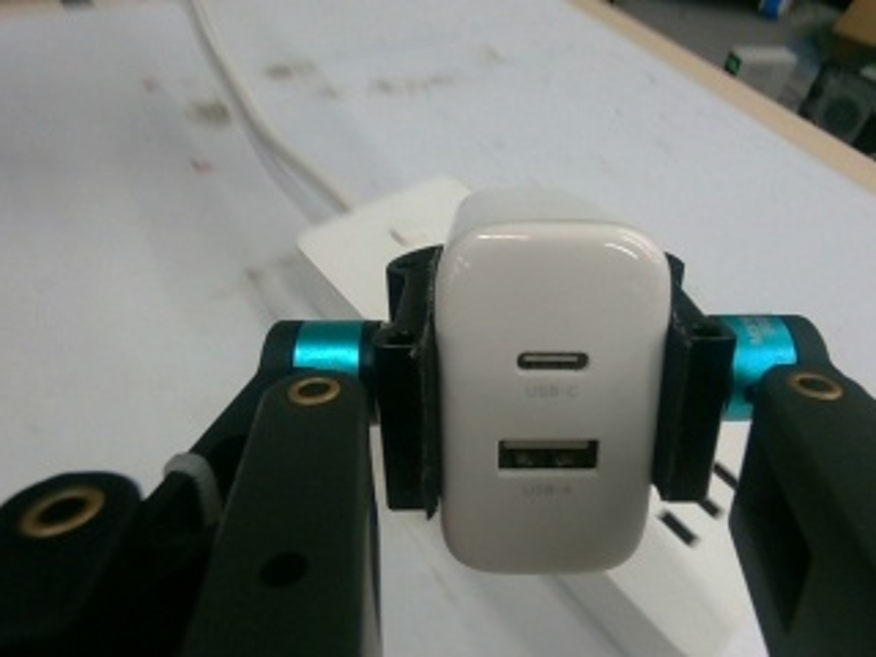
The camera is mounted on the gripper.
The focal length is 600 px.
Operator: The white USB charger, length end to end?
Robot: 2.3 in
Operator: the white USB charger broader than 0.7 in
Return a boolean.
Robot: True
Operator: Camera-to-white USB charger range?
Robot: 3.4 in
